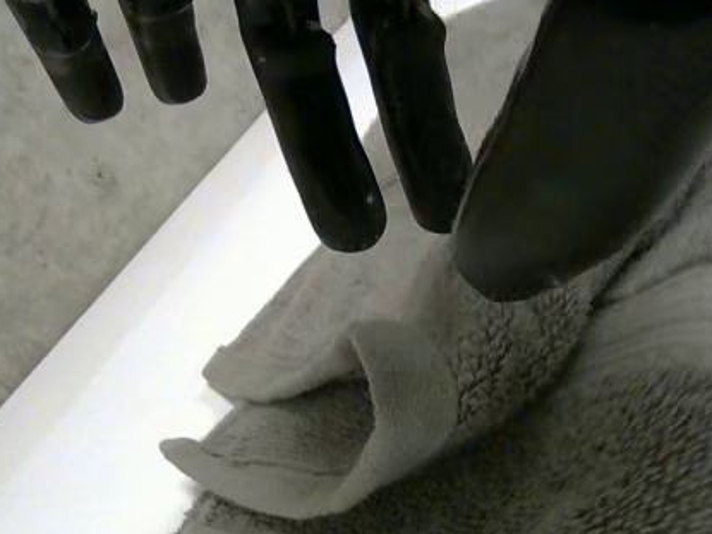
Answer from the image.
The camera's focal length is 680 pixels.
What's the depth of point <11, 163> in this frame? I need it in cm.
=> 61.9 centimetres
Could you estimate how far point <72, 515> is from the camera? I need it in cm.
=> 33.5 centimetres
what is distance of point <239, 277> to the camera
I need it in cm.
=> 44.6 centimetres
